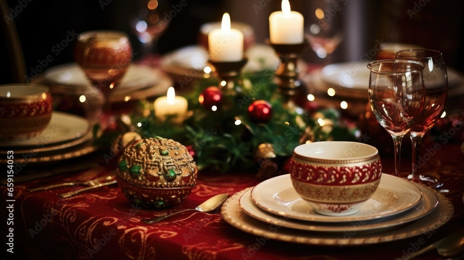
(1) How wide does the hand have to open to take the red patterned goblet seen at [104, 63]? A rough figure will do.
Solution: 103 millimetres
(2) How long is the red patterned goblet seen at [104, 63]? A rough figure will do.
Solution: 188 millimetres
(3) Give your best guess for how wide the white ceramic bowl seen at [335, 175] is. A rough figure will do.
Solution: 119 millimetres
